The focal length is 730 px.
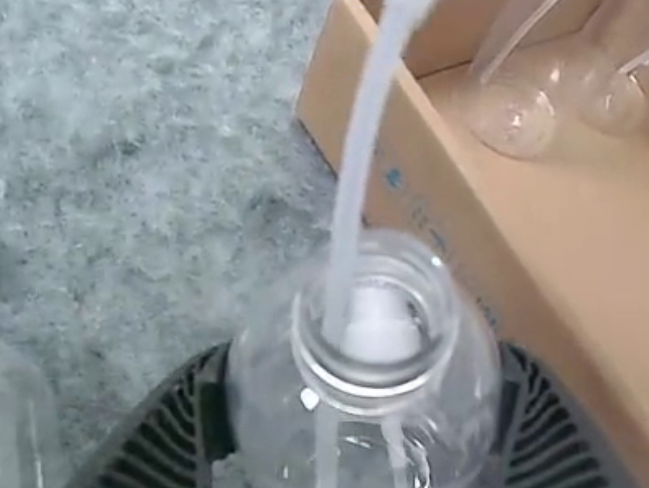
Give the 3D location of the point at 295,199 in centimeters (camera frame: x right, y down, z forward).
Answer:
(-0.9, -1.4, 22.6)

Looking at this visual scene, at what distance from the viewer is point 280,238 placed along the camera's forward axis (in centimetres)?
21.9

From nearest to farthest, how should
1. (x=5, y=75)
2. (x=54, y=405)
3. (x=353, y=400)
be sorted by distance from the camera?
(x=353, y=400), (x=54, y=405), (x=5, y=75)

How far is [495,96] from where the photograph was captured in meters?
0.264

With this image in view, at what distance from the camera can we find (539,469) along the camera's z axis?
0.097 m

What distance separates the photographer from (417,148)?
0.186m

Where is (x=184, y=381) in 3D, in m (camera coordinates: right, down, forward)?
(-0.022, 0.022, 0.120)

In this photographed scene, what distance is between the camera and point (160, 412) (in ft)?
0.364

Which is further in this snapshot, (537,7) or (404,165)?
(537,7)

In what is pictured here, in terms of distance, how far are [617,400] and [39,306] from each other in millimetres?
141

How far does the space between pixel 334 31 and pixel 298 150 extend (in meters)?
0.045

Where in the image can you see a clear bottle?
(365,410)

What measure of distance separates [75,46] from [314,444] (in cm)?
16.9

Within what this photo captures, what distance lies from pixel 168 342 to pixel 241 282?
2.6 centimetres

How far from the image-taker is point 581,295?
233 millimetres

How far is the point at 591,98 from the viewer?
0.274 metres

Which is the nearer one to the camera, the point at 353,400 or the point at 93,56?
the point at 353,400

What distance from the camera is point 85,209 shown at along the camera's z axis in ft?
0.687
